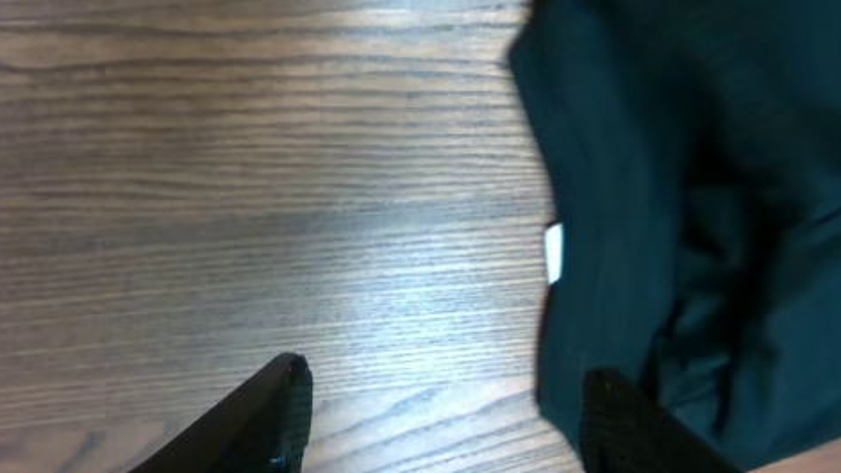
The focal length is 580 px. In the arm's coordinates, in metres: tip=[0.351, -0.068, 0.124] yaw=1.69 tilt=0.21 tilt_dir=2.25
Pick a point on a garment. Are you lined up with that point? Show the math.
Garment: pixel (772, 90)
Spot straight below the gripper: (385, 152)
Offset right in the picture ≈ 0.158 m
Offset up in the picture ≈ 0.020 m
Picture right, in the arm's axes = (cos(yaw), sin(yaw)) = (cos(1.69), sin(1.69)) = (-0.119, 0.993)
Picture up, in the arm's axes = (-sin(yaw), cos(yaw)) = (-0.993, -0.119)
Move = offset right * picture right + offset up * picture up = 0.158 * (-0.119, 0.993) + 0.020 * (-0.993, -0.119) = (-0.039, 0.155) m
Goal = tip + move = (0.351, -0.068) + (-0.039, 0.155) = (0.312, 0.087) m
Length of the move = sqrt((-0.039)^2 + 0.155^2) = 0.160 m
Lined up (within 0.02 m)? 0.160 >= 0.02, so no
